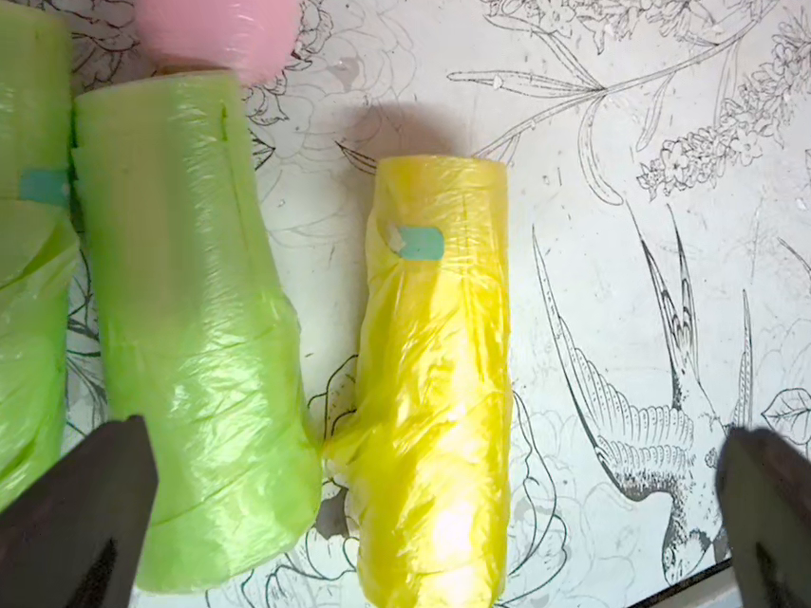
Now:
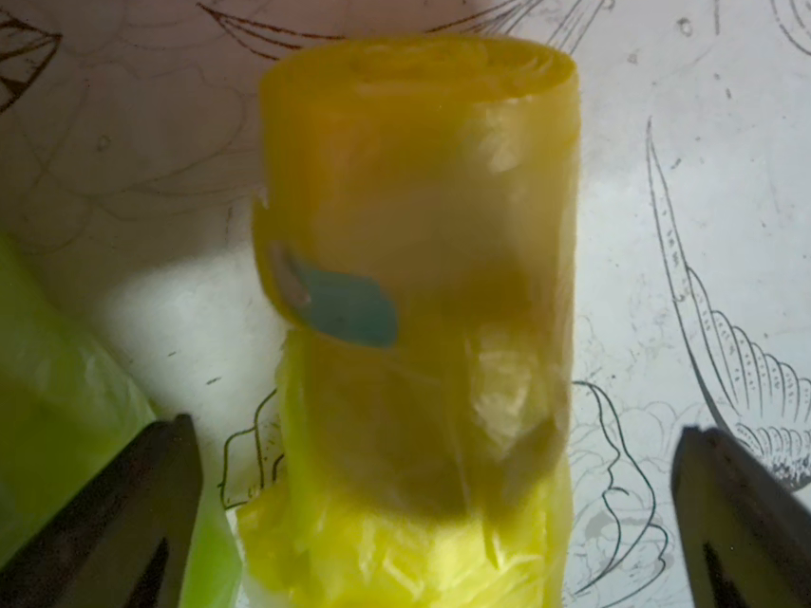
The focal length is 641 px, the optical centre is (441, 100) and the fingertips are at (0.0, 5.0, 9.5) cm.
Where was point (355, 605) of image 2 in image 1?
[412, 419]
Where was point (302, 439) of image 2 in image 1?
[394, 318]
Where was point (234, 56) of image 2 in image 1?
[346, 167]
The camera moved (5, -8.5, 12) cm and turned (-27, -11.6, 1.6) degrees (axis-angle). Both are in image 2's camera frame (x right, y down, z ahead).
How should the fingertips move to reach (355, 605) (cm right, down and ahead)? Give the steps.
Match in image 1: (412, 419)
Lens distortion: small
Without the rotation = (412, 419) rotated by (27, 11.6, -1.6) degrees = (545, 94)
Shift in y = 94 - 605 = -511 px
Pixels from centre = 94 - 100 = -6 px
Depth = (focal length · move down - pixels from centre · move ahead) / shift = (641 · (-8.5) - (-6) · 12) / (-511) = (-5448.5 - (-72)) / (-511) = -5376.5 / (-511) = 10.5 cm
Right of the camera ≈ -1.4 cm
Down from the camera ≈ 7.8 cm
From the fingertips = (right, down, depth) - fingertips = (-1.4, 7.8, 10.5) - (0.0, 5.0, 9.5) = (-1.4, 2.8, 1.0) cm
Between the fingers? no
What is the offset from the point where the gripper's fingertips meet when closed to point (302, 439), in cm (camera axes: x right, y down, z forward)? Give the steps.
Match in image 1: (394, 318)
Lens distortion: small
Without the rotation = (394, 318) rotated by (27, 11.6, -1.6) degrees = (528, 6)
Shift in y = 6 - 439 = -433 px
Pixels from centre = 6 - 100 = -94 px
Depth = (focal length · move down - pixels from centre · move ahead) / shift = (641 · (-8.5) - (-94) · 12) / (-433) = (-5448.5 - (-1128)) / (-433) = -4320.5 / (-433) = 10.0 cm
Right of the camera ≈ -2.2 cm
Down from the camera ≈ 5.0 cm
From the fingertips = (right, down, depth) - fingertips = (-2.2, 5.0, 10.0) - (0.0, 5.0, 9.5) = (-2.2, 0.0, 0.5) cm
Between the fingers? maybe
